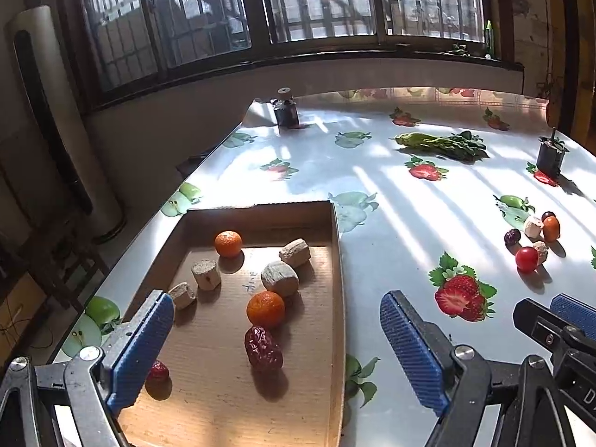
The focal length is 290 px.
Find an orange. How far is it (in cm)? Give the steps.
Location: (266, 310)
Edges: (247, 304), (284, 314)
Apparent size = sqrt((284 - 247)^2 + (314 - 304)^2) = 38 px
Physical size: about 3.4 cm
Depth = focal length * physical size / apparent size = 290 * 3.4 / 38 = 25.9 cm
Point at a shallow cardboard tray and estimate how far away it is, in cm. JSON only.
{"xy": [225, 418], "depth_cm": 18.6}
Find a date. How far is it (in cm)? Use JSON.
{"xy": [264, 351], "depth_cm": 21.0}
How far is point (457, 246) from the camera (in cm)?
29.2
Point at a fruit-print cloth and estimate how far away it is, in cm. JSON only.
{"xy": [400, 220], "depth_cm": 35.0}
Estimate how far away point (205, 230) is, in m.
0.391
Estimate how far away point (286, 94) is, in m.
0.662
